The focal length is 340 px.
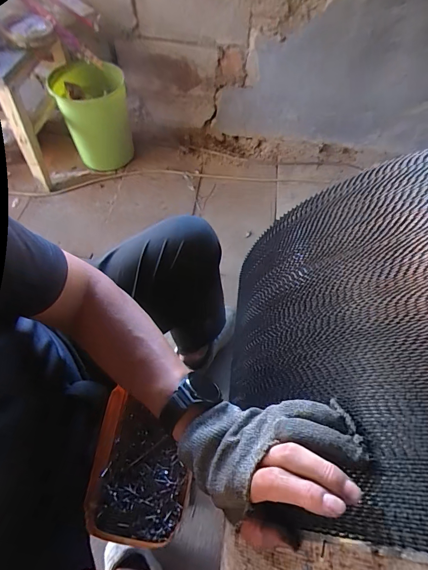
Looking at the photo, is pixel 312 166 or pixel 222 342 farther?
pixel 312 166

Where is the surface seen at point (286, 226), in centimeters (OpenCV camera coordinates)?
(10.2, -8.1, 47.7)

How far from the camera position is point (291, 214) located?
477 mm

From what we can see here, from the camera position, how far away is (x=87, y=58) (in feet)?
3.40

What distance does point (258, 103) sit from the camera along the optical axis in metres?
1.29

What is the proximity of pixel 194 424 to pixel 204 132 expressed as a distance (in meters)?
1.34

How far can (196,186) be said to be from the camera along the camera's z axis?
130.5 cm

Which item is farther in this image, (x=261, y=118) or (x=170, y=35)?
(x=261, y=118)

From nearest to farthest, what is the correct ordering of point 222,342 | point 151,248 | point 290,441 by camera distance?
1. point 290,441
2. point 151,248
3. point 222,342

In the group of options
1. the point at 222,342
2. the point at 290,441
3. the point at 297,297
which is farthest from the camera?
the point at 222,342

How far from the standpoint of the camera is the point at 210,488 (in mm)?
316

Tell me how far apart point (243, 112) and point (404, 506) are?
137.3 cm

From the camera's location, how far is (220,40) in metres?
1.21

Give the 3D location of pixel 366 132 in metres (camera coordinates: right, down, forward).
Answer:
(0.659, -0.659, 1.476)

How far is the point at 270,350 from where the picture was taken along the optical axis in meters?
0.41

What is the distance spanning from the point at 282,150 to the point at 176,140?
43.6 centimetres

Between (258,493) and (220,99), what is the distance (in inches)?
53.63

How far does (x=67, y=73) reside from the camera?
1.11 metres

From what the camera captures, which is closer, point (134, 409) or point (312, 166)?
point (134, 409)

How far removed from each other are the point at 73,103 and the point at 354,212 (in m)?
1.01

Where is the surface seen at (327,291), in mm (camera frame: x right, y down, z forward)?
(123, 7, 372)

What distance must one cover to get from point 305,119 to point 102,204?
3.036 ft

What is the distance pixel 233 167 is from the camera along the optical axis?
1338 mm
